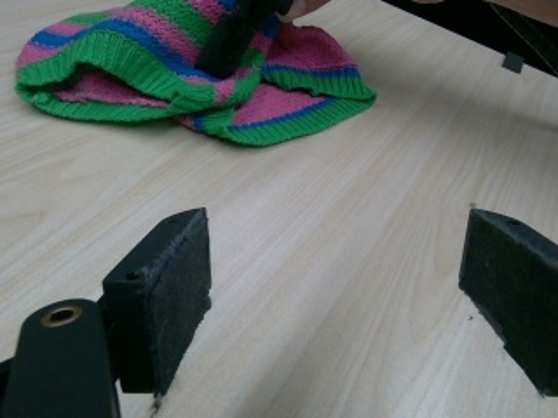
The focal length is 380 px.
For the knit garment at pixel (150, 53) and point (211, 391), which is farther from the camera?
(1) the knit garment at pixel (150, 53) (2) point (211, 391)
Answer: (1)
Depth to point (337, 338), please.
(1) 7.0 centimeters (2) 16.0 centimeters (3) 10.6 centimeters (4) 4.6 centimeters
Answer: (2)
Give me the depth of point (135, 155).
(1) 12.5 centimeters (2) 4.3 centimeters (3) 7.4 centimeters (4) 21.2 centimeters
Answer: (4)
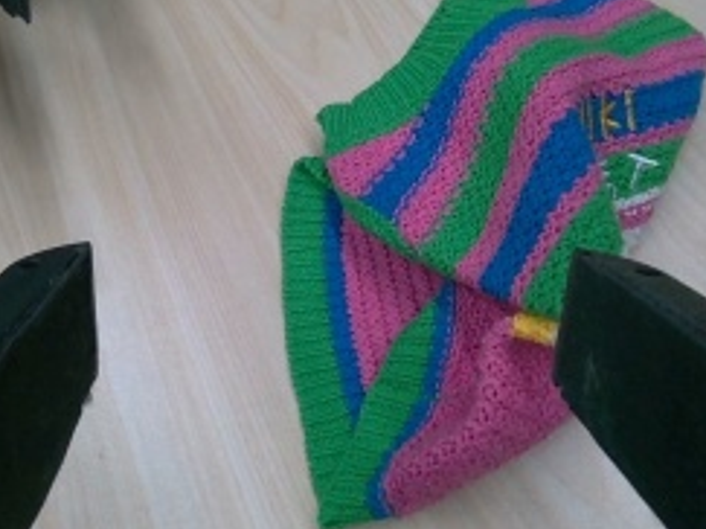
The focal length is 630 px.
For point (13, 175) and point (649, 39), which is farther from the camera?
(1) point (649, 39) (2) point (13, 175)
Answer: (2)
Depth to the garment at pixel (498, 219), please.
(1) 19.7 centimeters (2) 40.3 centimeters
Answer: (1)
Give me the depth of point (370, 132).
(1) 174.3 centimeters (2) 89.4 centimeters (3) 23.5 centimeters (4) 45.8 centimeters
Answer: (3)
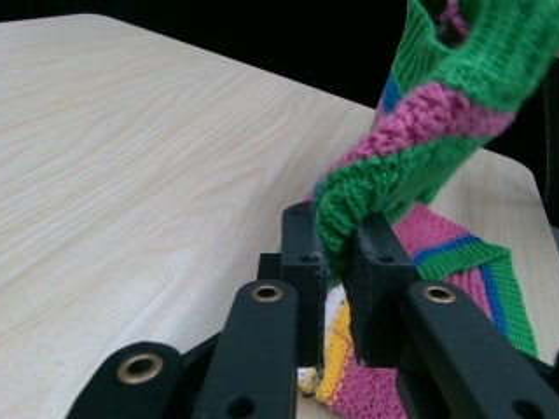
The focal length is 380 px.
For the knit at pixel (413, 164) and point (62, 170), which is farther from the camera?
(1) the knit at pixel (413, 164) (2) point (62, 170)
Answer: (2)
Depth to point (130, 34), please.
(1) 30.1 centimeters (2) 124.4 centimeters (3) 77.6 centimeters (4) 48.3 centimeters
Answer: (4)
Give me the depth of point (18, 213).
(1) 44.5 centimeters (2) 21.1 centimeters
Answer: (2)
